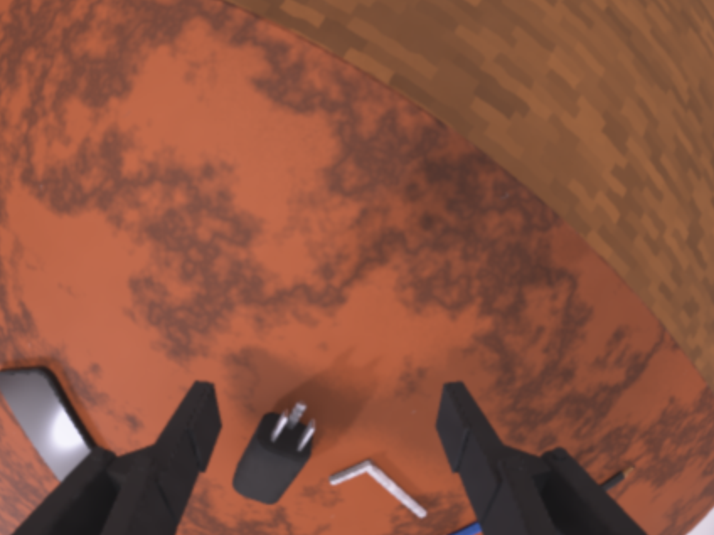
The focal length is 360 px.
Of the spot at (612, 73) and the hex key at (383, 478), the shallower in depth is the hex key at (383, 478).
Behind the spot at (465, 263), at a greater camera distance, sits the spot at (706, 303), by 33.1 inches.
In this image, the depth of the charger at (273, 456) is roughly 5.6 inches.
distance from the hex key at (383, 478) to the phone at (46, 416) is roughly 8.5 inches
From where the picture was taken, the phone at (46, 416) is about 6.2 inches away.
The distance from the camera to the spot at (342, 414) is 6.6 inches.
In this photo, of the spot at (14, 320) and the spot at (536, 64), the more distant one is the spot at (536, 64).
